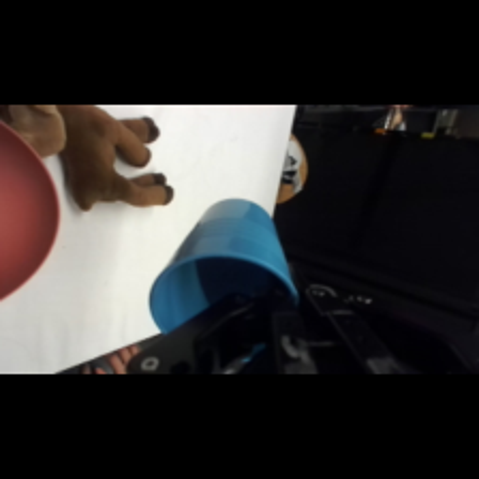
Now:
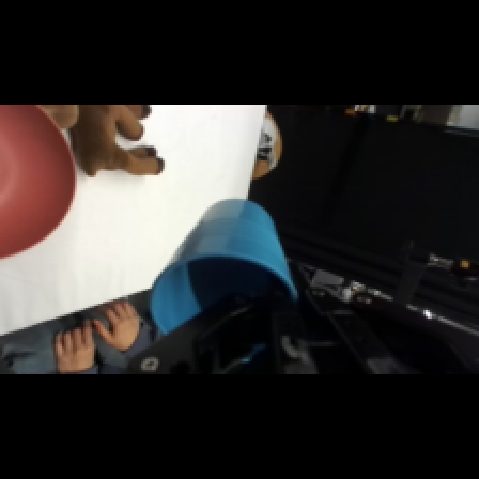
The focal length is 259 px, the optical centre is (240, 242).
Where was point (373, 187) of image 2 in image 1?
[411, 209]
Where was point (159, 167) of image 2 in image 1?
[167, 197]
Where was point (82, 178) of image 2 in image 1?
[75, 213]
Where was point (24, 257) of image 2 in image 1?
[1, 309]
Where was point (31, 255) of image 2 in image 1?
[9, 306]
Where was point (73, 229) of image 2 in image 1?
[65, 272]
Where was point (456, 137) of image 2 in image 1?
out of view
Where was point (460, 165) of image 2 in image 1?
out of view
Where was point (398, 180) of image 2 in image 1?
[441, 201]
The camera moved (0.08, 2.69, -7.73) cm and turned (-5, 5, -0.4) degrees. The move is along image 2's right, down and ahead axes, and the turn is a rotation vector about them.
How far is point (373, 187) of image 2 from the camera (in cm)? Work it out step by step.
Match in image 1: (411, 209)
Lens distortion: small
With the camera's turn undone = (411, 209) rotated by (5, -5, 0.4) degrees = (383, 189)
Parallax in x = 383 − 373 = 10 px
Pixels from centre = 383 − 240 = 143 px
Depth = (focal length × move right − pixels from centre × move ahead) / parallax = (259 × 0.08 − 143 × (-7.73)) / 10 = (20.72 − (-1105.39)) / 10 = 1126.11 / 10 = 112.6 cm
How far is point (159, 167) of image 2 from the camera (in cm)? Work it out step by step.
Match in image 1: (167, 197)
Lens distortion: small
With the camera's turn undone = (167, 197) rotated by (5, -5, 0.4) degrees = (141, 171)
Parallax in x = 141 − 159 = -18 px
Pixels from centre = 141 − 240 = -99 px
Depth = (focal length × move right − pixels from centre × move ahead) / parallax = (259 × 0.08 − (-99) × (-7.73)) / (-18) = (20.72 − 765.27) / (-18) = -744.55 / (-18) = 41.4 cm
